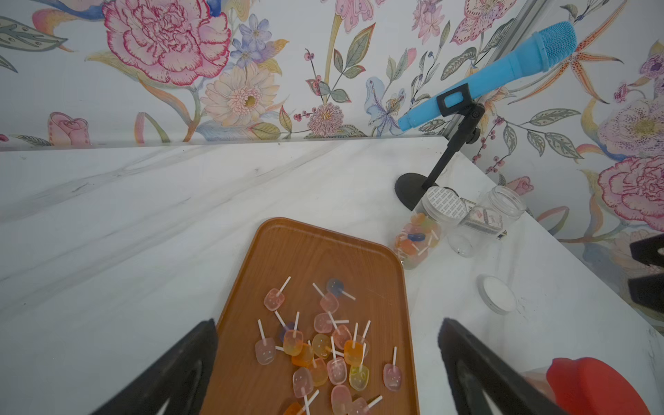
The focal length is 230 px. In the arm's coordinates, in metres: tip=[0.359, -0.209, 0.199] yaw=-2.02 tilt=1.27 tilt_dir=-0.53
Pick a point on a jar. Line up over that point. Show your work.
Jar: pixel (439, 211)
Where the gripper would land: (279, 402)
Gap right in the image ≈ 0.156 m
Gap up in the image ≈ 0.162 m
Image right, in the arm's axes = (cos(yaw), sin(yaw)) = (cos(-2.02), sin(-2.02)) = (-0.434, -0.901)
Image up, in the arm's axes = (-sin(yaw), cos(yaw)) = (0.901, -0.434)
Move = gap right · image right + gap up · image up = 0.156 · (-0.434, -0.901) + 0.162 · (0.901, -0.434) = (0.078, -0.211) m
Target = tip + move = (0.359, -0.209) + (0.078, -0.211) = (0.437, -0.420) m
Length of the move = √(0.078² + (-0.211)²) = 0.225 m
Lined up to begin with (within 0.02 m)? 0.225 ≥ 0.02, so no
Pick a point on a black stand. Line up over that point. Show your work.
Black stand: pixel (411, 185)
Where the gripper would land: (279, 402)
Gap right in the image ≈ 0.220 m
Gap up in the image ≈ 0.335 m
Image right, in the arm's axes = (cos(yaw), sin(yaw)) = (cos(-2.02), sin(-2.02)) = (-0.434, -0.901)
Image up, in the arm's axes = (-sin(yaw), cos(yaw)) = (0.901, -0.434)
Move = gap right · image right + gap up · image up = 0.220 · (-0.434, -0.901) + 0.335 · (0.901, -0.434) = (0.206, -0.344) m
Target = tip + move = (0.359, -0.209) + (0.206, -0.344) = (0.565, -0.553) m
Length of the move = √(0.206² + (-0.344)²) = 0.401 m
Lined up to begin with (within 0.02 m)? 0.401 ≥ 0.02, so no
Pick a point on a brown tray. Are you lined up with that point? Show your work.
Brown tray: pixel (303, 251)
Where the gripper would land: (279, 402)
Gap right in the image ≈ 0.010 m
Gap up in the image ≈ 0.159 m
Image right, in the arm's axes = (cos(yaw), sin(yaw)) = (cos(-2.02), sin(-2.02)) = (-0.434, -0.901)
Image up, in the arm's axes = (-sin(yaw), cos(yaw)) = (0.901, -0.434)
Move = gap right · image right + gap up · image up = 0.010 · (-0.434, -0.901) + 0.159 · (0.901, -0.434) = (0.139, -0.078) m
Target = tip + move = (0.359, -0.209) + (0.139, -0.078) = (0.498, -0.287) m
Length of the move = √(0.139² + (-0.078)²) = 0.159 m
Lined up (within 0.02 m)? 0.159 ≥ 0.02, so no
